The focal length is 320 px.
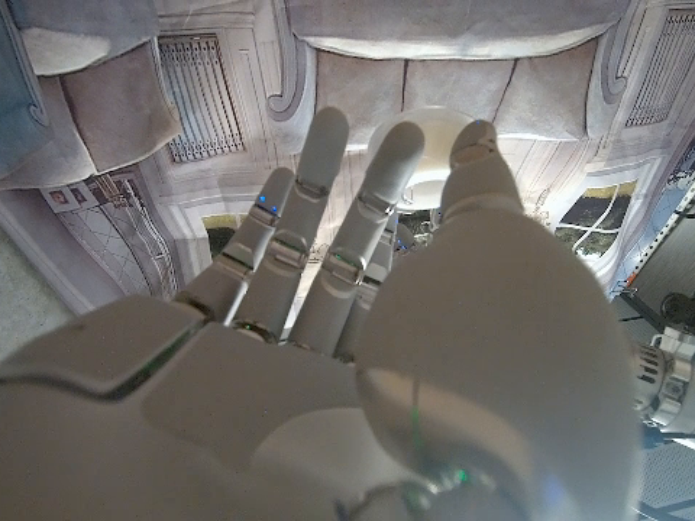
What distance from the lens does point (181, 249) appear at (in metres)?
0.745

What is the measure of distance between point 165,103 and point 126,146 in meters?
0.114

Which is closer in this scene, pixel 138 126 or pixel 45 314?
pixel 138 126

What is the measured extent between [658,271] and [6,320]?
2.712 metres

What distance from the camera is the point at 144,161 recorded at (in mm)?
618

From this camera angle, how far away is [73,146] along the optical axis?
56.1cm

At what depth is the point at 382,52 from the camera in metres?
0.560

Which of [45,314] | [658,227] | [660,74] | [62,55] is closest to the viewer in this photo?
[62,55]

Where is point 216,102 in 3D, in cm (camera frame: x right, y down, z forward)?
(-23.0, -25.5, 56.7)

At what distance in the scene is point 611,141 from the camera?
0.717m

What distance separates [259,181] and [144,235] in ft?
0.981

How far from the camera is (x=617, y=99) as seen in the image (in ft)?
2.202

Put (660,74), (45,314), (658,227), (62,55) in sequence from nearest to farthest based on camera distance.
(62,55) < (660,74) < (45,314) < (658,227)

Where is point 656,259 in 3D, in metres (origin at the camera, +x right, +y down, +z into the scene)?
(1.733, -0.001, 1.835)

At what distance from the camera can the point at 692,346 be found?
0.193 m

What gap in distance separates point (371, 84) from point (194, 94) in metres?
0.309

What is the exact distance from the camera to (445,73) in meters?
0.592

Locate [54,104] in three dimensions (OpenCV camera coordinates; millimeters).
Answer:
(-473, -231, 519)

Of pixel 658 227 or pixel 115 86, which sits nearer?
pixel 115 86

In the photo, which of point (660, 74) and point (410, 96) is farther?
point (660, 74)

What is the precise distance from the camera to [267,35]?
51.9 centimetres

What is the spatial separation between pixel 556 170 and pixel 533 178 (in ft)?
0.155

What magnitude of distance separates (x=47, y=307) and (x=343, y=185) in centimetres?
77.3
